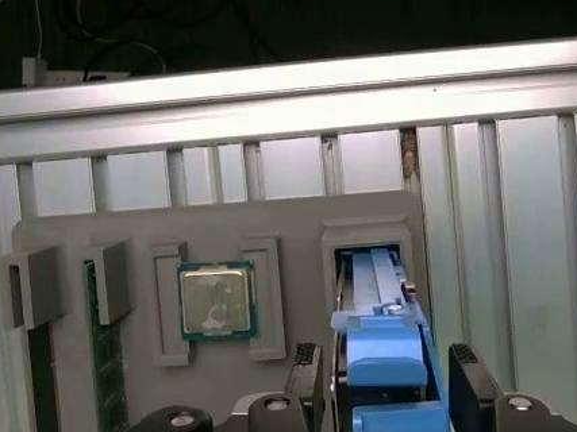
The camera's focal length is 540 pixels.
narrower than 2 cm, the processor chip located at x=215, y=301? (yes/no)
No
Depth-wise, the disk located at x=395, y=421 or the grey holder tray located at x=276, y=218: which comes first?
The disk
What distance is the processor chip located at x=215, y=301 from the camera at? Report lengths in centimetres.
25.3 cm
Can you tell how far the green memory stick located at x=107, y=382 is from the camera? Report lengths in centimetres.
25.1 cm
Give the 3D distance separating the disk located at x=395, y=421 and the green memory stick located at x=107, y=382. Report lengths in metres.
0.193 m
